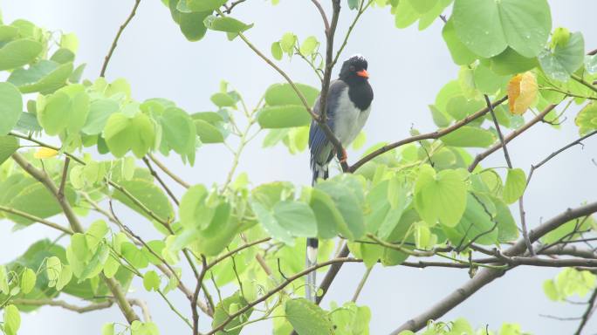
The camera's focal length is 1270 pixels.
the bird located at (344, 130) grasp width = 0.08 m.
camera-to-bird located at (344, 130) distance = 2.24 m.
